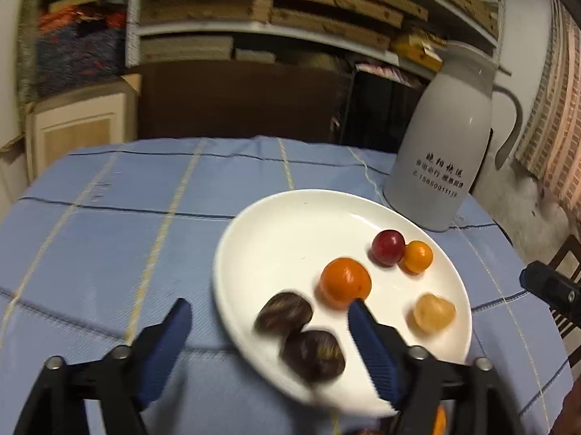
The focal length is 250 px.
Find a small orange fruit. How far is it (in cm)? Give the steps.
Location: (346, 281)
Opposite edges: (319, 294), (367, 270)
Span in the image = √((367 − 319)² + (294 − 270)²) = 54 px
Real span ≈ 4.5 cm
Depth = focal length × real span ÷ span in the image = 250 × 4.5 ÷ 54 = 20.8 cm
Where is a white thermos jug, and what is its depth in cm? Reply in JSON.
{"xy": [439, 160], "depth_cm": 27.9}
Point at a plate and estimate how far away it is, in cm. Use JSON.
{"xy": [280, 243], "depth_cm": 26.0}
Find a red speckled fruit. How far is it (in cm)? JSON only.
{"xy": [387, 250], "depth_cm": 24.2}
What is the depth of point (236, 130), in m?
0.972
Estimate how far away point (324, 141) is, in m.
1.051
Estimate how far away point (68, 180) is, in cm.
31.7
